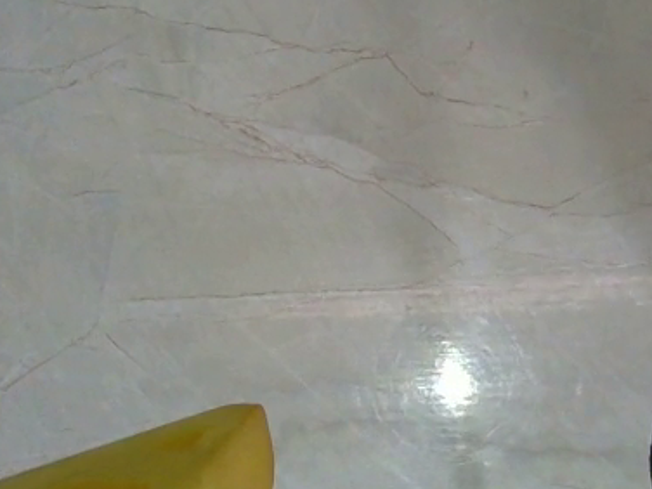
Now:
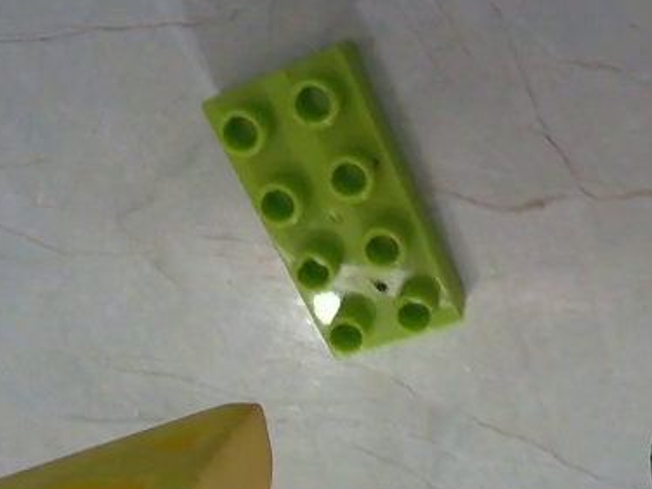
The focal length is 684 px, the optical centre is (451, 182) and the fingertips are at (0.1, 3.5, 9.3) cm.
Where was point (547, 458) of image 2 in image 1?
[267, 43]
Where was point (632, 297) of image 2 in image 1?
out of view
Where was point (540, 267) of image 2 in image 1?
out of view
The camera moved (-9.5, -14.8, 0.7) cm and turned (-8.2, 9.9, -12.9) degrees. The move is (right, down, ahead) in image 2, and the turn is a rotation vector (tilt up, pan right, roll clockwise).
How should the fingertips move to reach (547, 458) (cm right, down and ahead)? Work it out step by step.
Match in image 1: (267, 43)
Lens distortion: small
Without the rotation = (267, 43) rotated by (8.2, -9.9, 12.9) degrees = (174, -131)
Disparity in y = -131 − 458 = -589 px
Pixels from centre = -131 − 182 = -313 px
Depth = (focal length × move down − pixels from centre × move ahead) / disparity = (684 × (-14.8) − (-313) × 0.7) / (-589) = (-10123.2 − (-219.1)) / (-589) = -9904.1 / (-589) = 16.8 cm
Right of the camera = (x − centre x) × depth / focal length = (547 − 451) × 16.8 / 684 = 2.4 cm
Down from the camera = (y − centre y) × depth / focal length = (458 − 182) × 16.8 / 684 = 6.8 cm
Offset = (right, down, depth) − fingertips = (2.4, 6.8, 16.8) − (0.1, 3.5, 9.3) = (2.3, 3.3, 7.5) cm
Would closing now pinch that exact spot? no
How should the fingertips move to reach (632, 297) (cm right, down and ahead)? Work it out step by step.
Match in image 1: out of view, so can't triangulate
Estimated depth ≈ 15.0 cm
Right of the camera = (x − centre x) × depth / focal length = (632 − 451) × 15.0 / 684 = 4.0 cm
Down from the camera = (y − centre y) × depth / focal length = (297 − 182) × 15.0 / 684 = 2.5 cm
Offset = (right, down, depth) − fingertips = (4.0, 2.5, 15.0) − (0.1, 3.5, 9.3) = (3.9, -1.0, 5.7) cm
Would closing now pinch that exact spot? no
